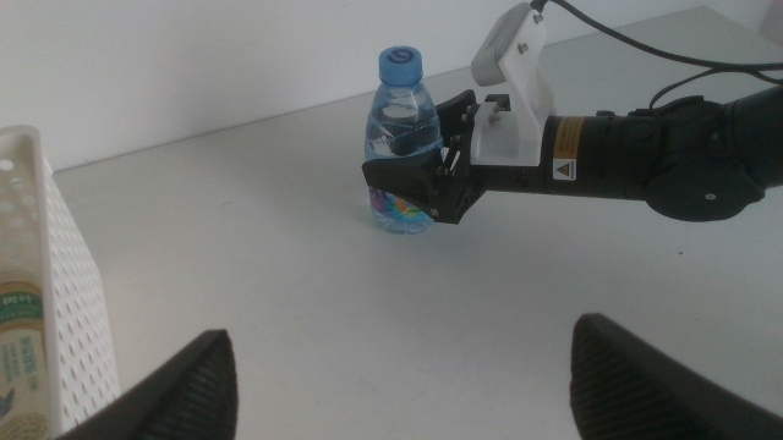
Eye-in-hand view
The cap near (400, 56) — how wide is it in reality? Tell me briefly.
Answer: Looks like 0.030 m.
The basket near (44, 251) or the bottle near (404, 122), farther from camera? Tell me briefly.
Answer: the bottle
